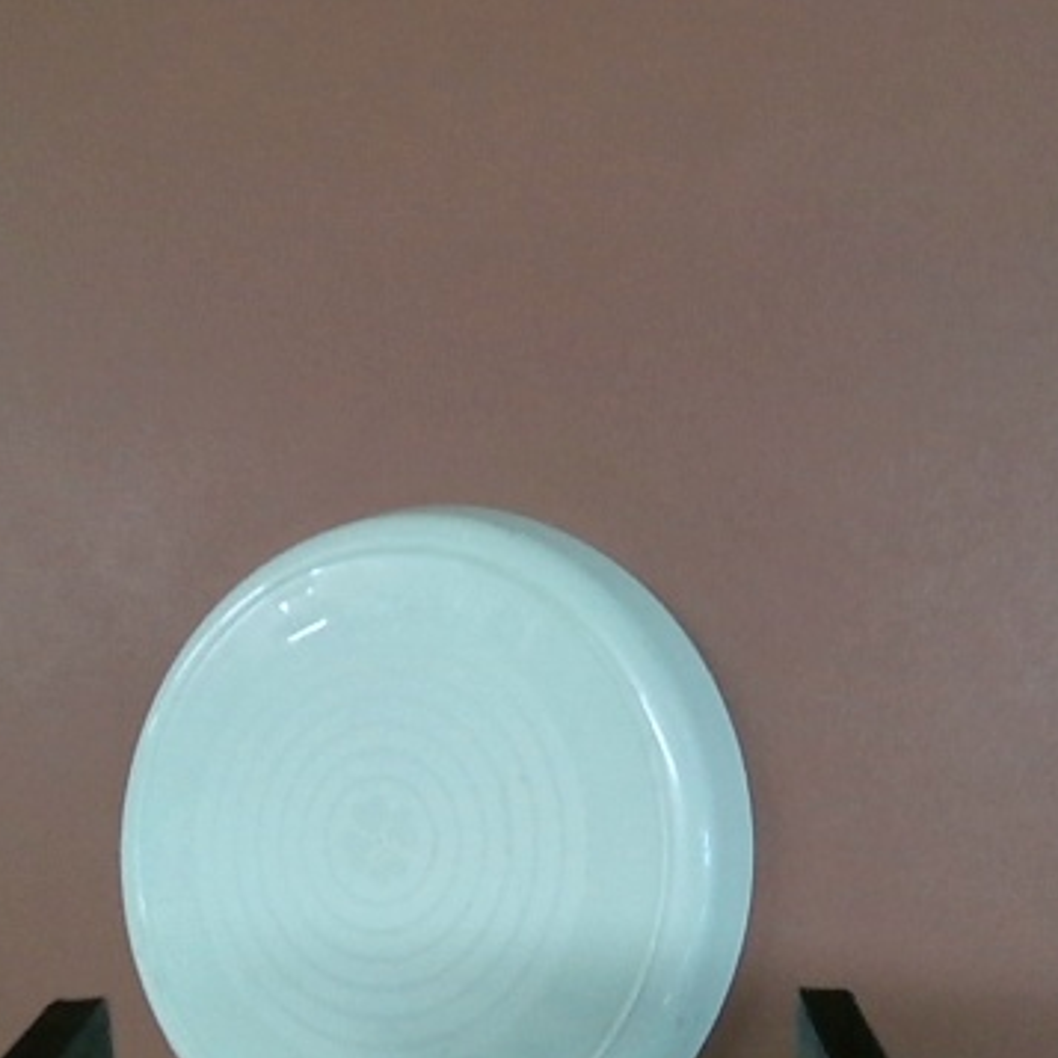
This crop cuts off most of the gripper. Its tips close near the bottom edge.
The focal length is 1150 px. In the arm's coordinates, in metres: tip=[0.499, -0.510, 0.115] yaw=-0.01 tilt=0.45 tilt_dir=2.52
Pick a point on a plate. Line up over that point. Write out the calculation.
Plate: pixel (440, 831)
Where the gripper would land: (651, 922)
Offset right in the image ≈ -0.052 m
Offset up in the image ≈ 0.020 m
Image right, in the arm's axes = (cos(yaw), sin(yaw)) = (cos(-0.01), sin(-0.01)) = (1.000, -0.010)
Image up, in the arm's axes = (-sin(yaw), cos(yaw)) = (0.010, 1.000)
Move = offset right × image right + offset up × image up = -0.052 × (1.000, -0.010) + 0.020 × (0.010, 1.000) = (-0.052, 0.021) m
Goal = tip + move = (0.499, -0.510) + (-0.052, 0.021) = (0.447, -0.489) m
Length of the move = √((-0.052)² + 0.021²) = 0.056 m
Already lined up (within 0.02 m)? 0.056 ≥ 0.02, so no
